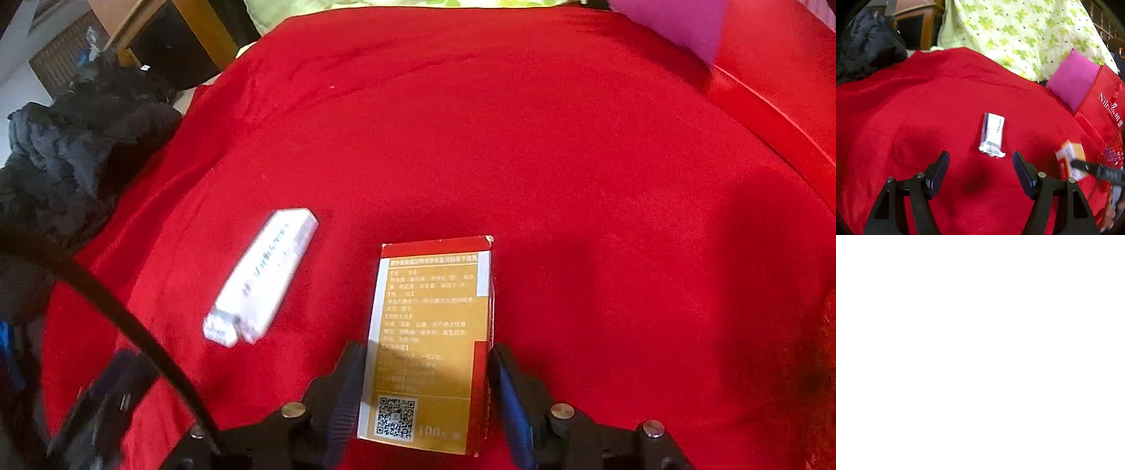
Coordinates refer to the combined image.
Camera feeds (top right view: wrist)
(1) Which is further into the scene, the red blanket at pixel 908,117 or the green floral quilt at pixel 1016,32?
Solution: green floral quilt
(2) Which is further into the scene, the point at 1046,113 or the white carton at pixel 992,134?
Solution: point at 1046,113
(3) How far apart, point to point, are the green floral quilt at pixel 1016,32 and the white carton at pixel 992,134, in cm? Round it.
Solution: 90
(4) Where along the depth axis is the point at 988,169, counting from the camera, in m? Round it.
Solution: 0.17
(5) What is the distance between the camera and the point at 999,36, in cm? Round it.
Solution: 64
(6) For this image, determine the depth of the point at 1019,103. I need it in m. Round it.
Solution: 0.34
